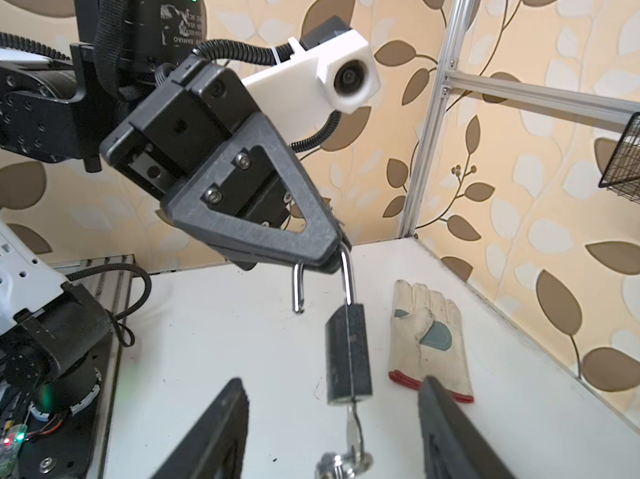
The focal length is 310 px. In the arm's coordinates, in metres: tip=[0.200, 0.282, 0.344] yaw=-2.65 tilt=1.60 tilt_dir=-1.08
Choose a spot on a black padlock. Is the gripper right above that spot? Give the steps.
Black padlock: pixel (348, 355)
Going straight down, the gripper lands: below the picture
Error right in the picture: about 0.005 m
Error up in the picture: about 0.011 m
Picture right, in the arm's axes = (cos(yaw), sin(yaw)) = (cos(-2.65), sin(-2.65)) = (-0.882, -0.472)
Picture up, in the arm's axes = (-sin(yaw), cos(yaw)) = (0.472, -0.882)
Move = error right * picture right + error up * picture up = 0.005 * (-0.882, -0.472) + 0.011 * (0.472, -0.882) = (0.001, -0.012) m
New position = tip + move = (0.200, 0.282) + (0.001, -0.012) = (0.201, 0.270) m
Length of the move = sqrt(0.001^2 + (-0.012)^2) = 0.012 m
Lined up (within 0.02 m)? 0.012 < 0.02, so yes
